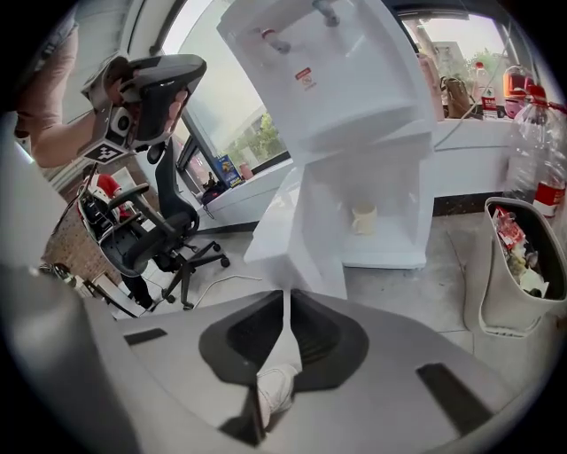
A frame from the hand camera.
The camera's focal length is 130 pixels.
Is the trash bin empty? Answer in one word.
No
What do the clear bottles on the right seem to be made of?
Clear plastic
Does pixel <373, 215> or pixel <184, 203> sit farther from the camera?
Pixel <184, 203>
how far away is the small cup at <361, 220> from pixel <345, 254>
Roughly 14 centimeters
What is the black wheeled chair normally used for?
It is used for sitting, usually at a desk.
